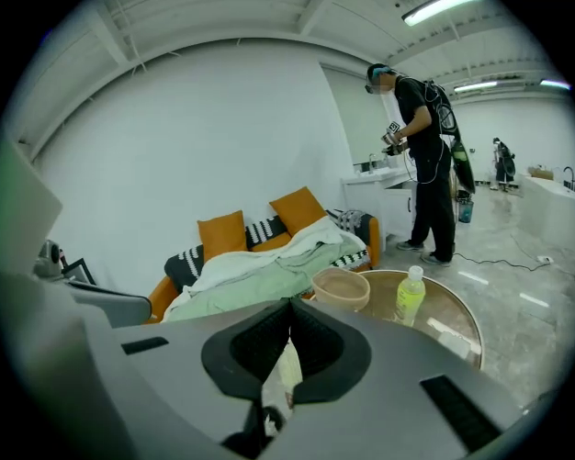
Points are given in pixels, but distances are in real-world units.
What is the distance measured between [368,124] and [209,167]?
2.378 m

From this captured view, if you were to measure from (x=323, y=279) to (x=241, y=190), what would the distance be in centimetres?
99.2

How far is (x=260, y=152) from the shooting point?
3.756 ft

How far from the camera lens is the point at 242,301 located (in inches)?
26.52

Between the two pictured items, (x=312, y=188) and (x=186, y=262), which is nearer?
(x=186, y=262)

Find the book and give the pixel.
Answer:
(286,369)

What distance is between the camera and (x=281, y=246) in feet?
3.532

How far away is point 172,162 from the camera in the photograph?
0.897m

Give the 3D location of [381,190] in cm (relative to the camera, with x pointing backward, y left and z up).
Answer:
(-110.7, -86.9, 36.7)

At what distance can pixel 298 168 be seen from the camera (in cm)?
129.6

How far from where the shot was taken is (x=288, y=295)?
2.267 feet

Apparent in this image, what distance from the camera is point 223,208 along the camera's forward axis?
112.7cm

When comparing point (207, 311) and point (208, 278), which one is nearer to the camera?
point (207, 311)

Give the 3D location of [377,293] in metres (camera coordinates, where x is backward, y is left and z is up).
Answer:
(-0.458, -0.350, -0.249)

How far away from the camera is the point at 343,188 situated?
1.518m

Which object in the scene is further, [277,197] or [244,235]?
[277,197]

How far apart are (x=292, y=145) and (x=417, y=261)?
161.6 cm

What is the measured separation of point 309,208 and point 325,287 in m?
0.770
